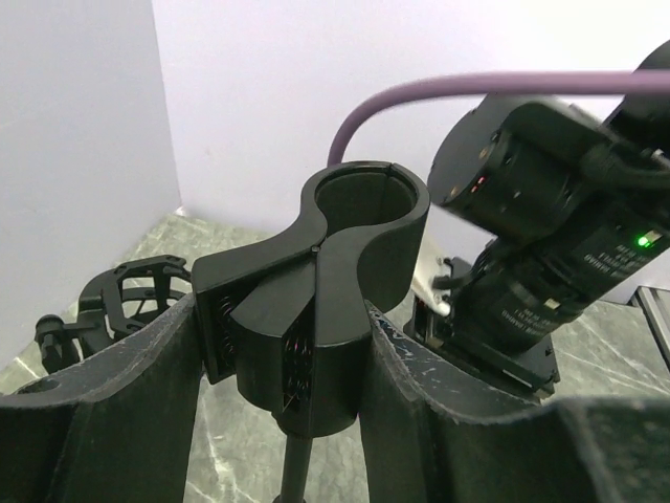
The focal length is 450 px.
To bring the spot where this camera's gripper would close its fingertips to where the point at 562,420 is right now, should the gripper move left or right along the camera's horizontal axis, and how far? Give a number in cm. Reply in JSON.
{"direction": "right", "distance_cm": 3.8}

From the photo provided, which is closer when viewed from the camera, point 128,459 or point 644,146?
point 128,459

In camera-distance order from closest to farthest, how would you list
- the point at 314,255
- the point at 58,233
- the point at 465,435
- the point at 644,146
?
the point at 465,435 → the point at 314,255 → the point at 644,146 → the point at 58,233

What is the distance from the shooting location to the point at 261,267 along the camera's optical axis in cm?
12.7

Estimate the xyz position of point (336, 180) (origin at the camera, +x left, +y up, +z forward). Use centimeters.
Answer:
(0.0, 2.7, 17.4)

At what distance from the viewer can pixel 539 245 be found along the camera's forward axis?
250mm

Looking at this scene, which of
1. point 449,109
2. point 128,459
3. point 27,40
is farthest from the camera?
point 449,109

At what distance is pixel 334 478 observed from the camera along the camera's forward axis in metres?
0.40

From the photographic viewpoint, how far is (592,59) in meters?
0.52

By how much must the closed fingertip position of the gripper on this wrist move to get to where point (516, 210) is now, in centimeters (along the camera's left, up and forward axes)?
(-10.4, 3.8, 7.4)

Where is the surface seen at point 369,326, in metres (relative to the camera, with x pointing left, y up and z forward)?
(-0.008, -0.019, 0.114)

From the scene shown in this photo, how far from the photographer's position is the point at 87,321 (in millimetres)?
286

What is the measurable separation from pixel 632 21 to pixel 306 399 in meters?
0.56

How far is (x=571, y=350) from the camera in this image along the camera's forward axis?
0.55 metres

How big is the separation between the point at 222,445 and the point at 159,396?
356 mm

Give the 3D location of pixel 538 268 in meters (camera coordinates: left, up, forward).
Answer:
(-0.110, -0.009, 0.252)

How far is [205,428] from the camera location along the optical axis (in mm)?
425

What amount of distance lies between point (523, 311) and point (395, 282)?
0.446 ft

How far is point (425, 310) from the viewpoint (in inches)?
11.49

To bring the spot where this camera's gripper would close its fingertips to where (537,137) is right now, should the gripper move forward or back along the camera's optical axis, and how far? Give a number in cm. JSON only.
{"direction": "forward", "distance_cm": 6.0}

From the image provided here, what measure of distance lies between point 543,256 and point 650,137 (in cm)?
7.4

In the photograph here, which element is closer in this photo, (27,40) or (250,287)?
(250,287)

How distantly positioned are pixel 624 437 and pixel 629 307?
0.69 meters

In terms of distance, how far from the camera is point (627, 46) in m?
0.50

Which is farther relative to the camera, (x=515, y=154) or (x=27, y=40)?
(x=27, y=40)

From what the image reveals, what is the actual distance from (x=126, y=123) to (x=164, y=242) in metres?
0.18

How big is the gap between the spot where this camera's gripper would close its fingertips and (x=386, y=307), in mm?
39
